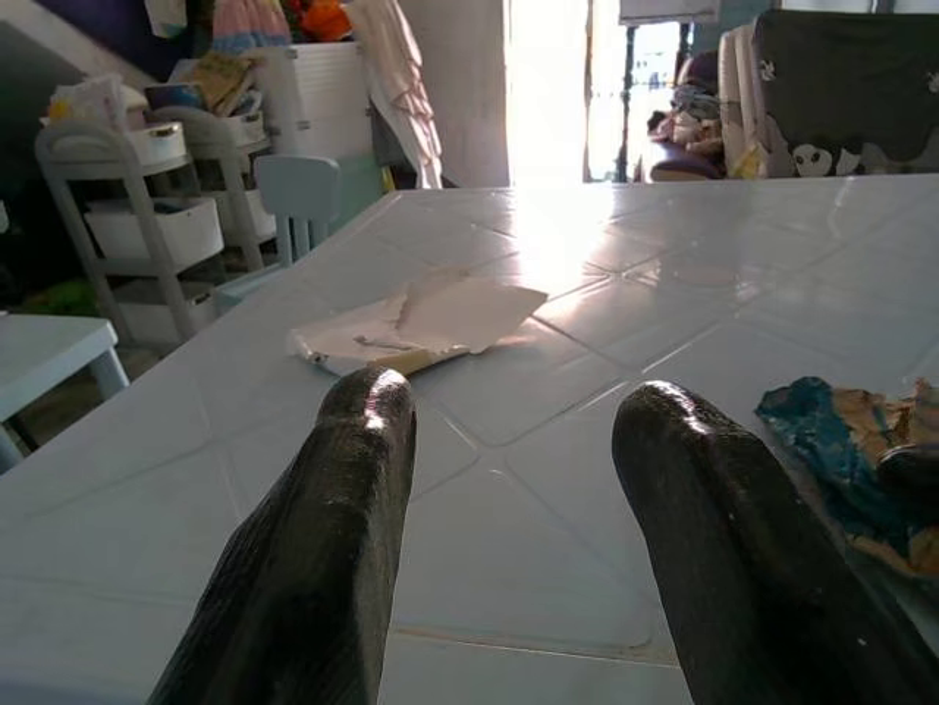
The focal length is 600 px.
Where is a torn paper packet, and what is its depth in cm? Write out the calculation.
Location: (448, 315)
Opposite edges: (302, 357), (532, 289)
Apparent size = sqrt((532 - 302)^2 + (357 - 289)^2) = 240 px
Real size: about 17.2 cm
Depth = focal length * real size / apparent size = 600 * 17.2 / 240 = 43.0 cm
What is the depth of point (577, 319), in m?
0.427
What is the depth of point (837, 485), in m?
0.241
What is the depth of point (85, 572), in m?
0.239
